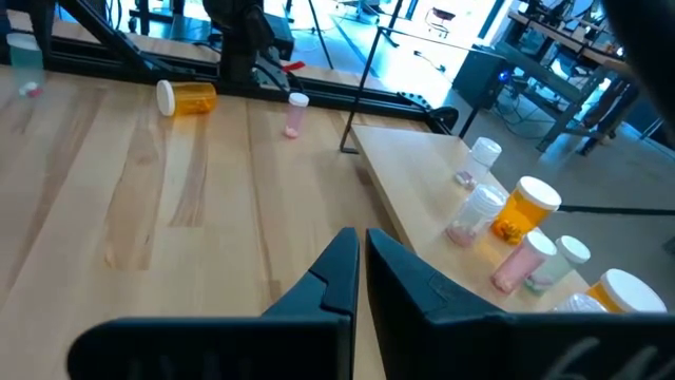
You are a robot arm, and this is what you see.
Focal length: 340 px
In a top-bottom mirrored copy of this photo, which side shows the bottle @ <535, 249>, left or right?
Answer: right
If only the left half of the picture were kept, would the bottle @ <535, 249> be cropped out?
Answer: yes
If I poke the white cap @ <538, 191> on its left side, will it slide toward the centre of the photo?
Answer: no
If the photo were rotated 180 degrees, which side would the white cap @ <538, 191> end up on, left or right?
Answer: left
